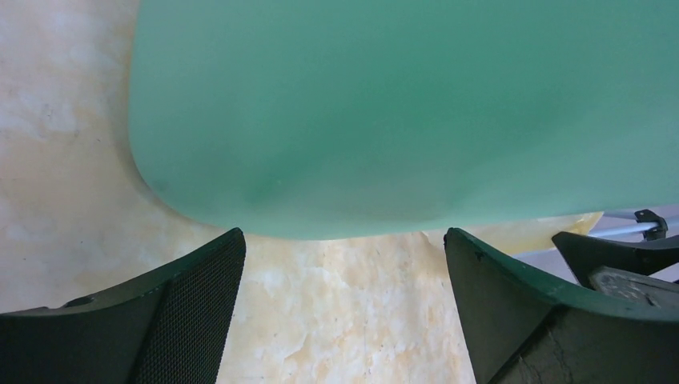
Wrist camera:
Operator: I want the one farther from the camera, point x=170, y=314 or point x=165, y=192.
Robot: Point x=165, y=192.
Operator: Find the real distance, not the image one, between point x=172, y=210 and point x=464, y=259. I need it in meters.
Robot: Approx. 0.147 m.
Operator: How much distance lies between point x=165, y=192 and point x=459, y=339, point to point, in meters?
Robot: Approx. 0.424 m.
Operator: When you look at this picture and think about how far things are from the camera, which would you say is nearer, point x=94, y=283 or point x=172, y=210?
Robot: Point x=94, y=283.
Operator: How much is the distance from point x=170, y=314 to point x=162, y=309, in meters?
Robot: Approx. 0.004 m.
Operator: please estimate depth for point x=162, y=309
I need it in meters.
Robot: Approx. 0.083 m.
